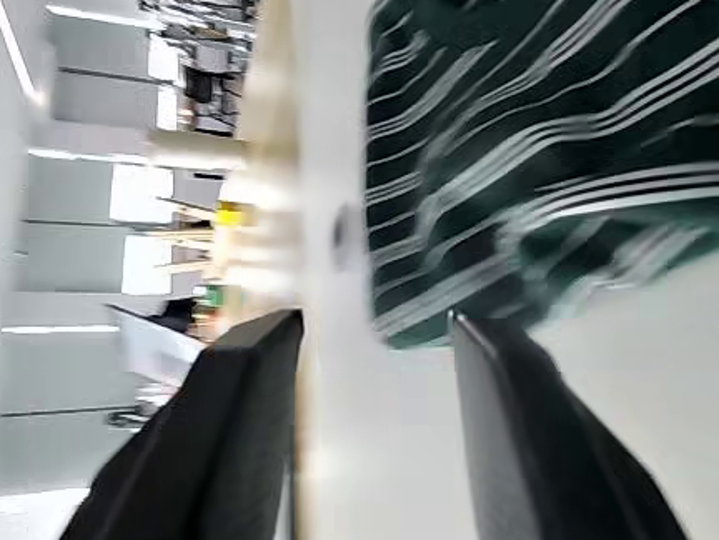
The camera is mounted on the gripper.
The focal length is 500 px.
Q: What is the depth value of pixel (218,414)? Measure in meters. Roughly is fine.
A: Around 0.06 m.
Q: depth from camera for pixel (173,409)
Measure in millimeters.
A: The depth is 66 mm.
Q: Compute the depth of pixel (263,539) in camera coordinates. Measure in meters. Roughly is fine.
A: I'd estimate 0.08 m.
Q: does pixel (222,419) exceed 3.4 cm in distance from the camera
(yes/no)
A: yes
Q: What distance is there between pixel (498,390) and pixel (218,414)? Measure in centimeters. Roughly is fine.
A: ~4 cm
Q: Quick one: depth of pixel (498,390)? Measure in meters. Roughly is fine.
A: The camera is 0.07 m from pixel (498,390).
